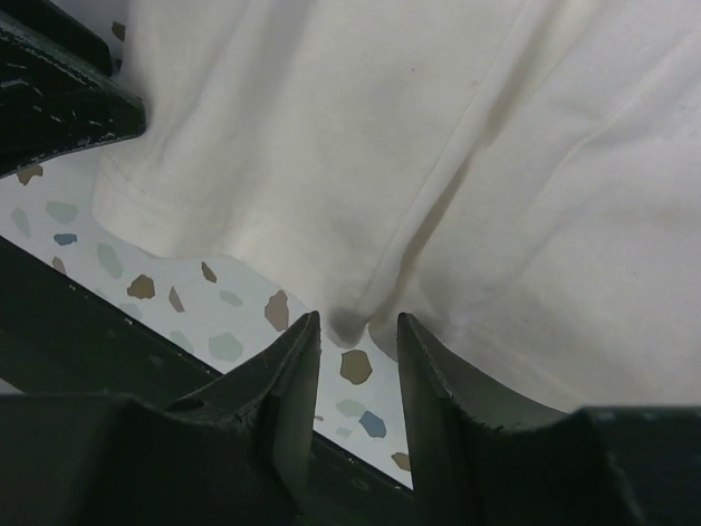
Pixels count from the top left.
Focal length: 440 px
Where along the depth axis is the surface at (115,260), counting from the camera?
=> The camera is 8.3 inches from the surface at (115,260).
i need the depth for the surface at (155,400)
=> 9.5 inches.
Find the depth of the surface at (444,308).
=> 5.8 inches, roughly.
